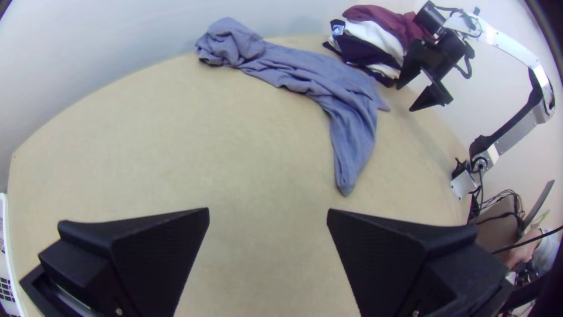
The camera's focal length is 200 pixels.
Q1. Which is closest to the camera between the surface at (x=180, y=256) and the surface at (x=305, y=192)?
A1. The surface at (x=180, y=256).

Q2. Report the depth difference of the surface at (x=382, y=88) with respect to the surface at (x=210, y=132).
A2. 19.6 centimeters.

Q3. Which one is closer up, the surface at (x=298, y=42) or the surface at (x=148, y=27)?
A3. The surface at (x=148, y=27).

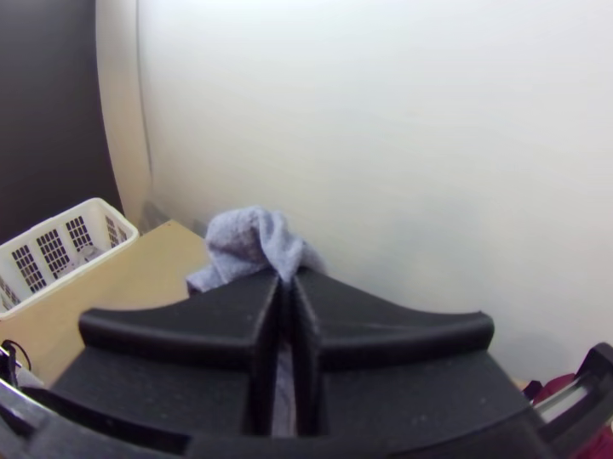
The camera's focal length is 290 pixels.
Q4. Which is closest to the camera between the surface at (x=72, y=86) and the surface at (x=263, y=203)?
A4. The surface at (x=263, y=203).

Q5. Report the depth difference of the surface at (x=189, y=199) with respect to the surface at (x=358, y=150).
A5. 44.1 centimeters.

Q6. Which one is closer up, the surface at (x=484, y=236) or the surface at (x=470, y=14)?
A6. The surface at (x=470, y=14).

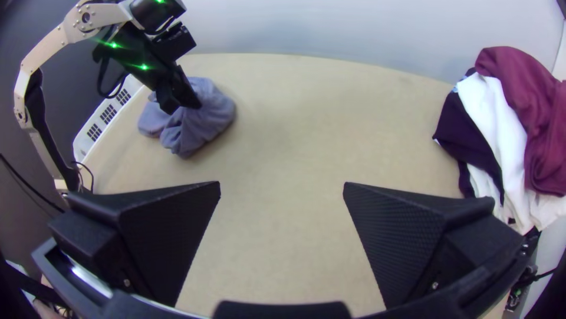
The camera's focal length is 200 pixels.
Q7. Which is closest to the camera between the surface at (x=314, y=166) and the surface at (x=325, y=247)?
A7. The surface at (x=325, y=247).

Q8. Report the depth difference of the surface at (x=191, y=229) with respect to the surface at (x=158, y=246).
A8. 2.2 centimeters.

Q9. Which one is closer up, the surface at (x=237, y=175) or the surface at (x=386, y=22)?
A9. The surface at (x=237, y=175).

